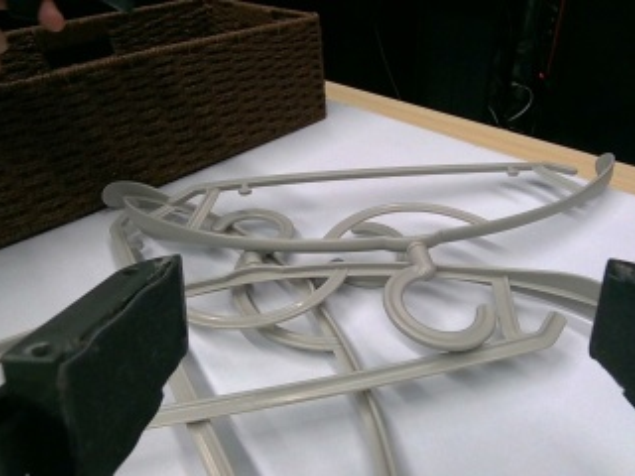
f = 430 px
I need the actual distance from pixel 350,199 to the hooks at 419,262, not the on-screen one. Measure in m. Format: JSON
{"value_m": 0.139}
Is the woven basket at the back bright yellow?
No, it's dark brown.
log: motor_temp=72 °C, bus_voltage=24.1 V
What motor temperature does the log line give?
72 °C.
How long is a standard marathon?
A standard marathon is about 42.2 kilometres long.
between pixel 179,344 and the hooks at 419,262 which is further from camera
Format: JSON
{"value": "hooks at 419,262"}
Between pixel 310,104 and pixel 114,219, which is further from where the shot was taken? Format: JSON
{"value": "pixel 310,104"}
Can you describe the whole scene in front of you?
Several grey plastic hangers lie in a tangled pile on a white tabletop with a light wood-coloured edge. A dark brown woven basket sits at the back left, and part of a hand is visible above it. My two dark gripper fingers show at the left and right sides, and the background beyond the table is mostly black.
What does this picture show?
It shows a tangle of light grey plastic hangers on a white surface, seen between two dark gripper fingers, with a brown woven basket behind.
